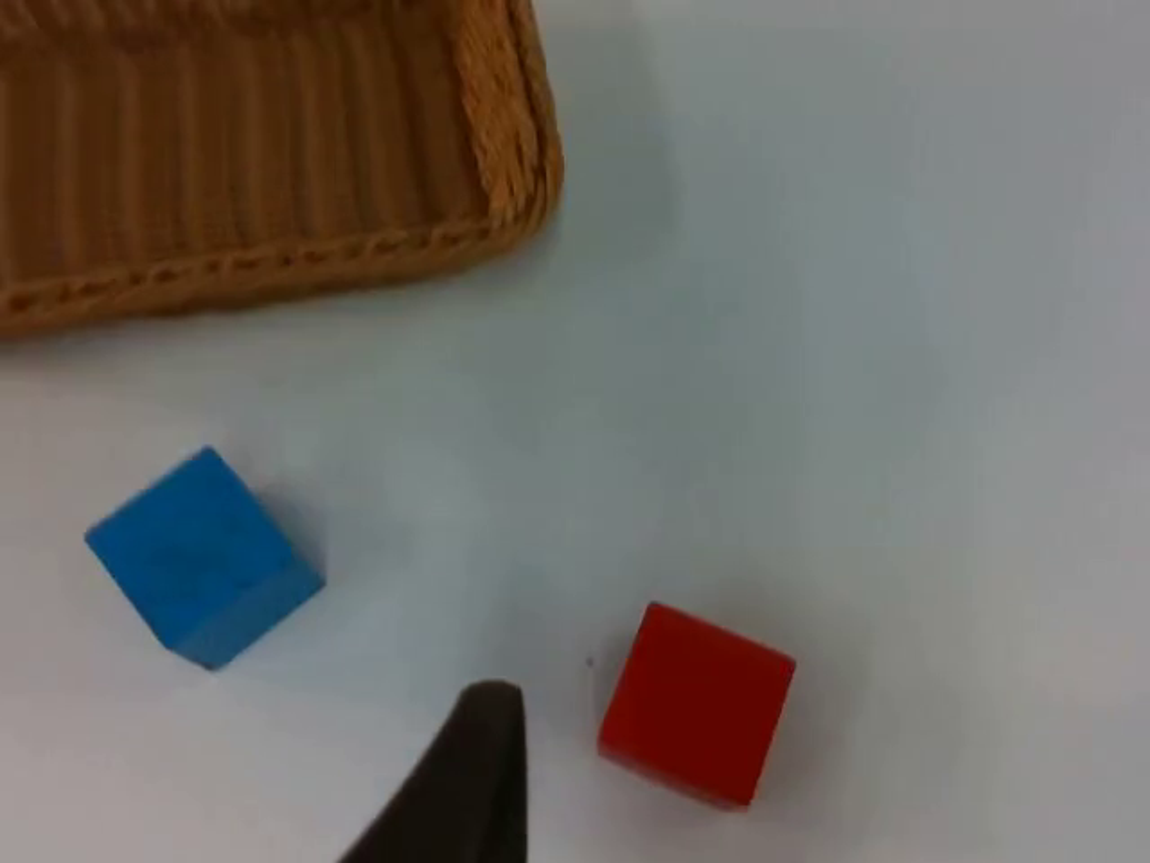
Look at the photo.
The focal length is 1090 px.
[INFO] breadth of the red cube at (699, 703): 0.048 m
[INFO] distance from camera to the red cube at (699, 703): 0.323 m
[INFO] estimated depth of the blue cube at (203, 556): 0.348 m
